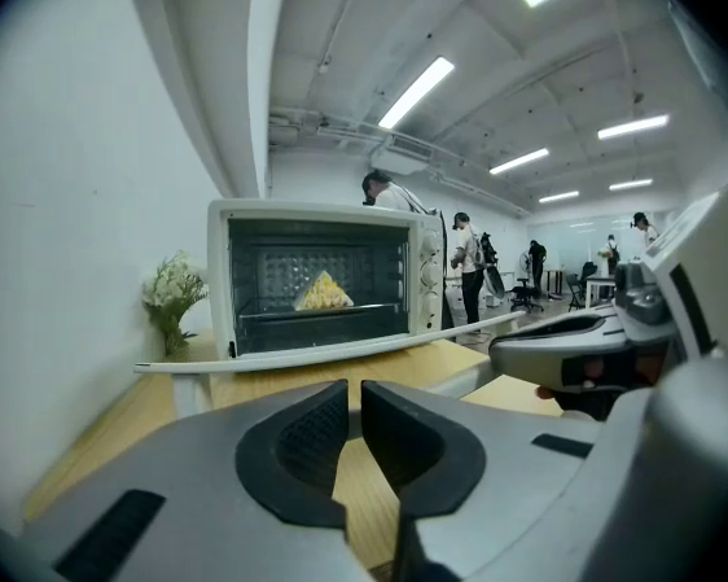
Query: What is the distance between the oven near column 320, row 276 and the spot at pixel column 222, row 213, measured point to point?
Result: roughly 18.5 centimeters
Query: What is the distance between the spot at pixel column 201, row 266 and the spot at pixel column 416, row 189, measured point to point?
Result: roughly 423.4 centimeters
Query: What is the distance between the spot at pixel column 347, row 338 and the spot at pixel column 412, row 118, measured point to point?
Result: roughly 373.3 centimeters
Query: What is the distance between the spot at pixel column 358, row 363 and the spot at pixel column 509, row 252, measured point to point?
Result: roughly 652.7 centimeters
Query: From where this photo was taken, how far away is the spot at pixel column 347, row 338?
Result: roughly 35.7 centimeters
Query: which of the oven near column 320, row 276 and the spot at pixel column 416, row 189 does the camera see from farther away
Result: the spot at pixel column 416, row 189
